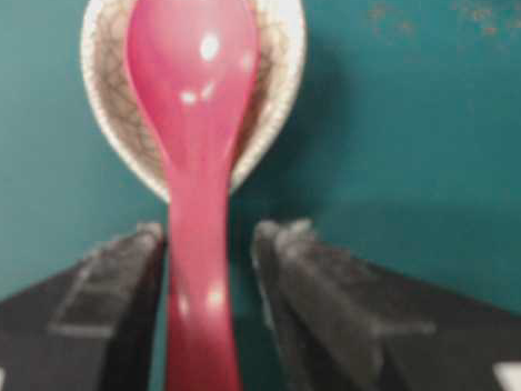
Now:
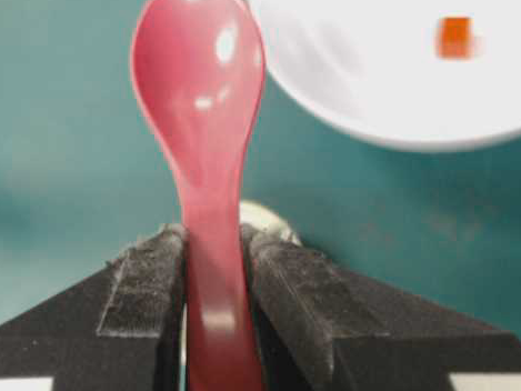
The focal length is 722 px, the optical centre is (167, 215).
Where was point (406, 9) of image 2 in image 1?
out of view
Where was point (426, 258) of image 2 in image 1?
[468, 60]
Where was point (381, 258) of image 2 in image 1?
[406, 56]
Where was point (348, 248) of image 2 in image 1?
[361, 41]
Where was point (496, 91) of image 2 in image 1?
out of view
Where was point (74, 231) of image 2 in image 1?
out of view
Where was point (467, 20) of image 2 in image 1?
out of view
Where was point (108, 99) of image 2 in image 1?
out of view
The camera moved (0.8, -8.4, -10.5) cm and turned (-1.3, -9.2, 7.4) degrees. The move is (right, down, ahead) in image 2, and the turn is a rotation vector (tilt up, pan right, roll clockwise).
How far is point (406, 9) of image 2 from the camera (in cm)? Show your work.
Same point in image 1: out of view, so can't triangulate
Depth by eye ~ 34.8 cm
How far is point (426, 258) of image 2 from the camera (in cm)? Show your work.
Same point in image 1: (468, 60)
Lens distortion: small
With the camera's turn undone = (468, 60) rotated by (1.3, 9.2, -7.4) degrees = (591, -20)
Shift in y = -20 - 258 = -278 px
Pixels from centre = -20 - 215 = -235 px
Depth = (focal length * move down - pixels from centre * move ahead) / shift = (722 * (-8.4) - (-235) * (-10.5)) / (-278) = (-6064.8 - 2467.5) / (-278) = -8532.3 / (-278) = 30.7 cm
